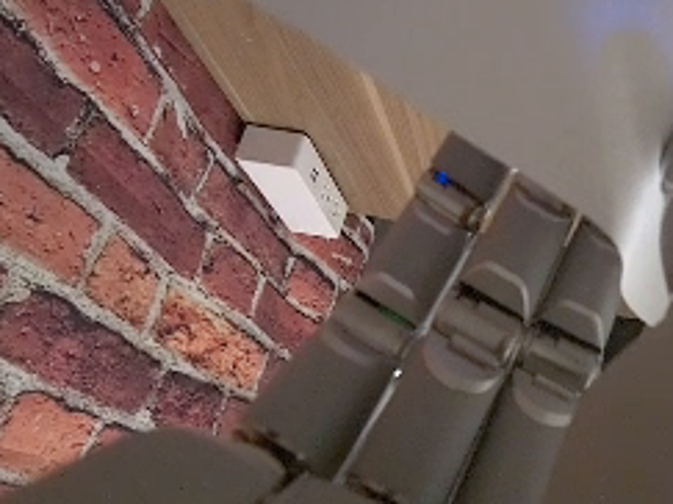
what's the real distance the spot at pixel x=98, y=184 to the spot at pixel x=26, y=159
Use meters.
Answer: 0.064
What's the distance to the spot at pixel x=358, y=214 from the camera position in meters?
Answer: 0.904
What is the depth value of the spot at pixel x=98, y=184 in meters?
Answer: 0.636
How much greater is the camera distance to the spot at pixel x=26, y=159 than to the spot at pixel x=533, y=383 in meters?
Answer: 0.475
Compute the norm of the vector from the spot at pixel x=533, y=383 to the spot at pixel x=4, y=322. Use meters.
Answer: 0.535
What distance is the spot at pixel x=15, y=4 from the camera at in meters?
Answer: 0.565
